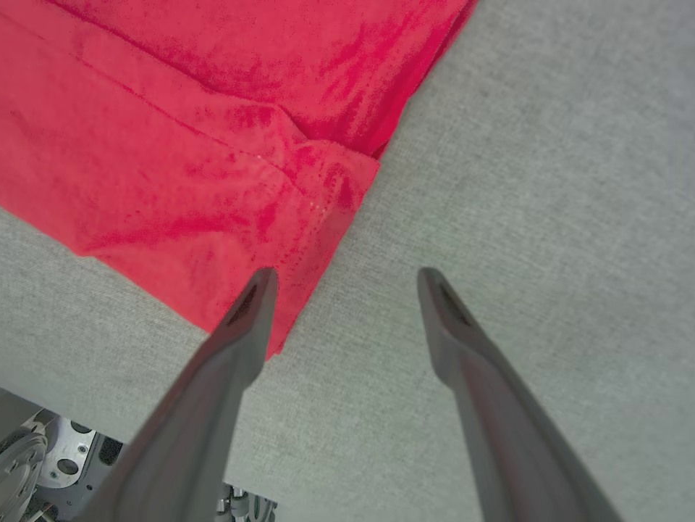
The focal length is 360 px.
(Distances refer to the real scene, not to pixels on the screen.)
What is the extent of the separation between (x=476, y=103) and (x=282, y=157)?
2.83 inches

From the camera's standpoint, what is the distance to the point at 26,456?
1.172ft

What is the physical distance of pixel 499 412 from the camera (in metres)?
0.066

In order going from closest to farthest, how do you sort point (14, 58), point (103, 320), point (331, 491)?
point (14, 58) < point (103, 320) < point (331, 491)

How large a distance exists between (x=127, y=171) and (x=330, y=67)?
0.275 feet

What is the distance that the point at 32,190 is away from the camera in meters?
0.131

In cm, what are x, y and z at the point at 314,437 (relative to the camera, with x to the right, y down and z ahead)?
(-1.6, 8.5, 17.1)

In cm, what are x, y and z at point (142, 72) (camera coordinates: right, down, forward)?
(-7.1, -6.5, 11.8)

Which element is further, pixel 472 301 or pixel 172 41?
pixel 472 301

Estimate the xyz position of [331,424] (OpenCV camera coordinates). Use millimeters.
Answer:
(-8, 77, 167)

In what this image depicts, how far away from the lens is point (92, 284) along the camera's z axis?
0.481 feet

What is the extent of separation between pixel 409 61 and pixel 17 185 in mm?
155

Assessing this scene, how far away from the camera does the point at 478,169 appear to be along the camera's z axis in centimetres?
13.2

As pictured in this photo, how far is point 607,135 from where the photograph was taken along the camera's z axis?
0.130 m

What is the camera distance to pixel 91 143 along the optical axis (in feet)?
0.416

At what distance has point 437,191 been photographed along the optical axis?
13.4 centimetres

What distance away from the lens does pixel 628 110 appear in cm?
12.8

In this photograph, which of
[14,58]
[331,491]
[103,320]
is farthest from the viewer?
[331,491]

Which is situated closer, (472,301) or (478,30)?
(478,30)

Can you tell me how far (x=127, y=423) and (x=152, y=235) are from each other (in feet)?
0.348

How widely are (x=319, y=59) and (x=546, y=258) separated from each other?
0.375 feet

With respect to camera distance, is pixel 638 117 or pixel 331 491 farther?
pixel 331 491
